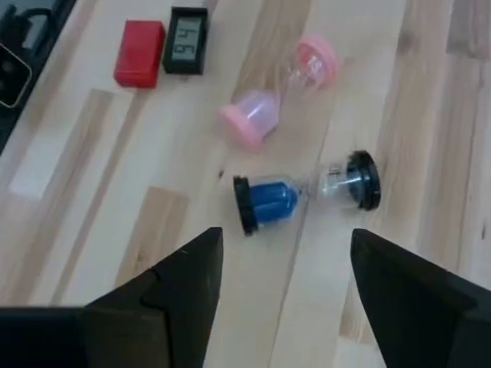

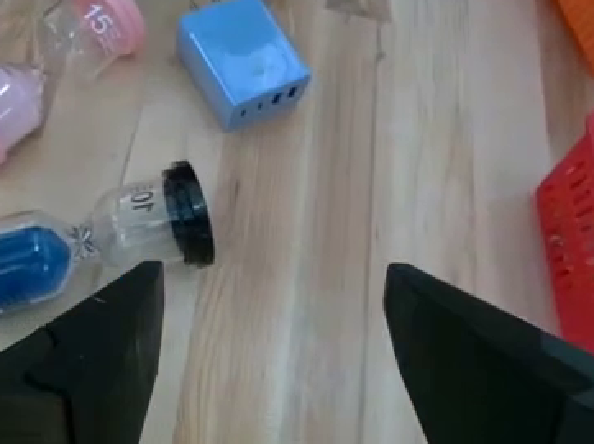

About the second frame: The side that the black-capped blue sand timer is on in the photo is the left.
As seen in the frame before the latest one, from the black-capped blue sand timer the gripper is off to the left.
